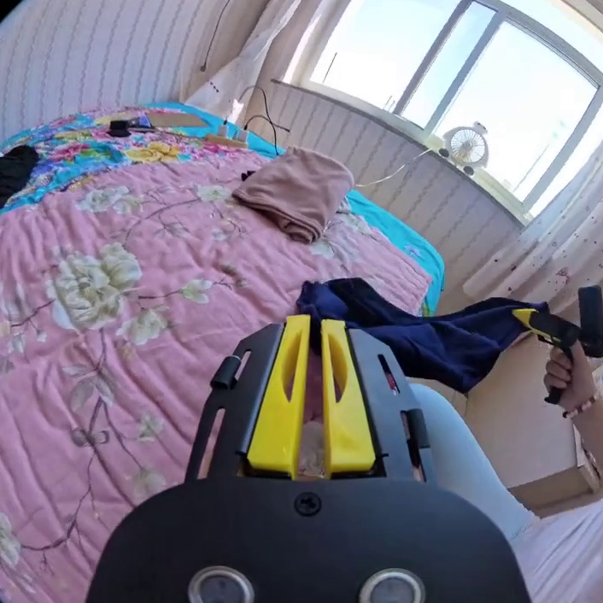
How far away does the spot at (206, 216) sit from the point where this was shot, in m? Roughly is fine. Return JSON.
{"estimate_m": 0.51}
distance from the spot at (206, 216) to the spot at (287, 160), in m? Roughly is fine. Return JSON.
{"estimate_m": 0.34}
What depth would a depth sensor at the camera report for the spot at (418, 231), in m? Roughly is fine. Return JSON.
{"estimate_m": 1.38}
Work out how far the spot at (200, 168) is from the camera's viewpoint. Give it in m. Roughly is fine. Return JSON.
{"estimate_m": 0.67}
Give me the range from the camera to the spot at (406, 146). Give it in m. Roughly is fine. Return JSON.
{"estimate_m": 1.19}
